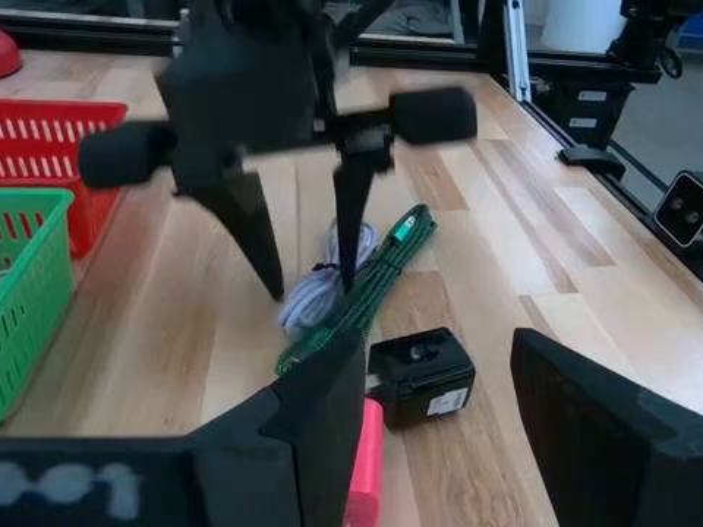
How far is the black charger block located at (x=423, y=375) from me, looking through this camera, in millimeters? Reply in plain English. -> The black charger block located at (x=423, y=375) has a depth from the camera of 201 mm.
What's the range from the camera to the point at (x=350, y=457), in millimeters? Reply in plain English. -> The point at (x=350, y=457) has a depth from the camera of 90 mm.
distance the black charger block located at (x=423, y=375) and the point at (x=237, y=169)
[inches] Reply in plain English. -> The segment joining the black charger block located at (x=423, y=375) and the point at (x=237, y=169) has a length of 5.4 in.
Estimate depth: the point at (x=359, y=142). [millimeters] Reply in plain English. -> The point at (x=359, y=142) appears at a camera distance of 232 mm.
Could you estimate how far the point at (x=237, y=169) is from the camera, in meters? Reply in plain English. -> The camera sees the point at (x=237, y=169) at a depth of 0.245 m.
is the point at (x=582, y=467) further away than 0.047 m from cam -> Yes.
